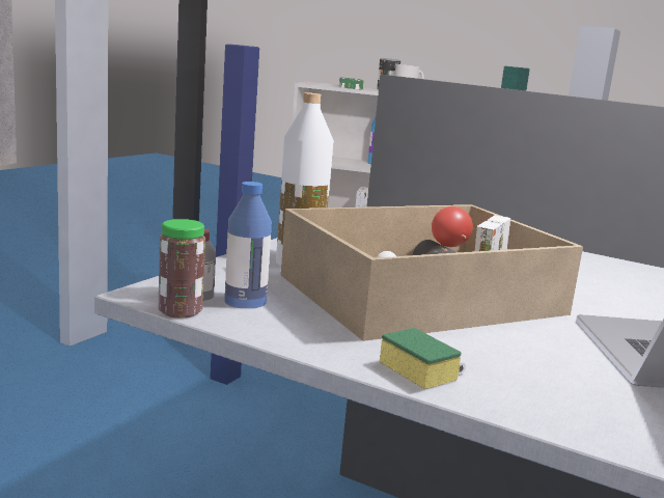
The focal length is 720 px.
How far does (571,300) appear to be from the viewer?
1.187 m

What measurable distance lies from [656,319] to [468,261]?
15.63 inches

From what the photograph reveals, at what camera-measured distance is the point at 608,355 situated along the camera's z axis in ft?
3.366

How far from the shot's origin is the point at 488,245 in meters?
1.211

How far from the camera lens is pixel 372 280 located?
0.994m

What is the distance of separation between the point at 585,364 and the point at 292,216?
1.712 feet

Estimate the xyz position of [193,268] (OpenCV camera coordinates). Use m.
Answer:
(-0.195, 0.027, 1.024)

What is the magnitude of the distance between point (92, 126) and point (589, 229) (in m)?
1.832

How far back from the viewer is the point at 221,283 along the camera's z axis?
120.2cm

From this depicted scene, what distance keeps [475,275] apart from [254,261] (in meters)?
0.332

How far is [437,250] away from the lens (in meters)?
1.298

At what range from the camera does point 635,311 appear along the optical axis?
48.93 inches

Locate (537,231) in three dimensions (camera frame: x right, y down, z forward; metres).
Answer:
(0.359, -0.030, 1.246)

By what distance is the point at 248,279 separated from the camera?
108.7 centimetres

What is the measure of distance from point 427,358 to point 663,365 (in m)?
0.315

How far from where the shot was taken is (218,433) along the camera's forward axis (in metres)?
2.267

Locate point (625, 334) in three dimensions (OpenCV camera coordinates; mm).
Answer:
(451, 132, 1094)

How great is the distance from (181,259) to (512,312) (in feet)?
1.694
